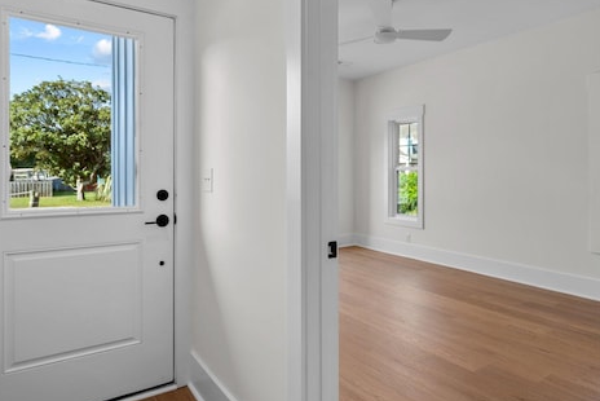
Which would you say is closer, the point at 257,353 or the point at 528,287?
the point at 257,353

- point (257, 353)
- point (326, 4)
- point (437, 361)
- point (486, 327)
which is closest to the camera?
point (326, 4)

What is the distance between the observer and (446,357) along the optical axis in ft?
8.60

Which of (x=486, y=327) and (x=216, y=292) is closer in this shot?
(x=216, y=292)

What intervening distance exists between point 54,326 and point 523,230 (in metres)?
4.18

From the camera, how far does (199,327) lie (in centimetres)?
223

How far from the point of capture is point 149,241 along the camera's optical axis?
2.19m

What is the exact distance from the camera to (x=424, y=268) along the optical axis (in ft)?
16.3

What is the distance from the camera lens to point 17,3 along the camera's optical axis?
1.82 metres

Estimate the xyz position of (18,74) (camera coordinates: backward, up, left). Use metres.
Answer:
(-1.86, 0.58, 1.29)

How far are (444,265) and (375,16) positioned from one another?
318cm

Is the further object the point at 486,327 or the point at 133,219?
the point at 486,327

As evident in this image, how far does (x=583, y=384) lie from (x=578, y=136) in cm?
237

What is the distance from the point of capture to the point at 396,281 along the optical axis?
14.5 feet

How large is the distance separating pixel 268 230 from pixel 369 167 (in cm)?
489

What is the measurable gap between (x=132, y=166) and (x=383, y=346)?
1983 mm

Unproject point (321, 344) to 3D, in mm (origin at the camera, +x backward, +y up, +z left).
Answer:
(-1356, -471, -72)

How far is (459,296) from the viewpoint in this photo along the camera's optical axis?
3850mm

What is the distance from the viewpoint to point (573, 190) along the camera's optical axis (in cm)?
375

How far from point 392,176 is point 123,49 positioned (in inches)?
178

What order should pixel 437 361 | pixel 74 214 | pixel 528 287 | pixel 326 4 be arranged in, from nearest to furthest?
pixel 326 4 → pixel 74 214 → pixel 437 361 → pixel 528 287

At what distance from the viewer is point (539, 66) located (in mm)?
3906

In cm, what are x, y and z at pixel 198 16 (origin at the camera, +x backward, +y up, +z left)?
(-215, 100, 55)
